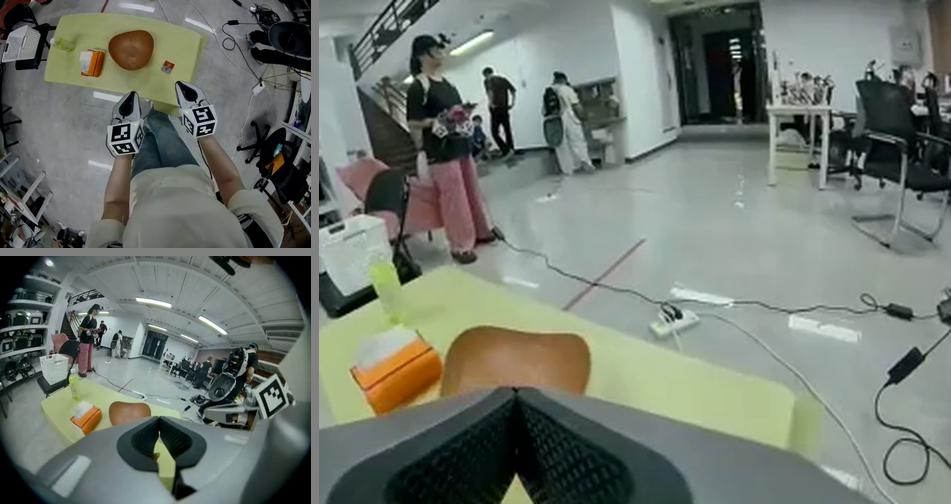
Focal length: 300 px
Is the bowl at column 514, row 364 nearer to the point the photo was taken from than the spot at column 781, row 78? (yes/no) yes
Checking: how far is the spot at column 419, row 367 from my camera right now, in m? 0.41m
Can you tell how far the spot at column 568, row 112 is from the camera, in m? 3.60m
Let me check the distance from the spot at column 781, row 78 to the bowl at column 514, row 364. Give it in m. 3.43m
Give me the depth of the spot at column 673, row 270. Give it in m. 1.67m
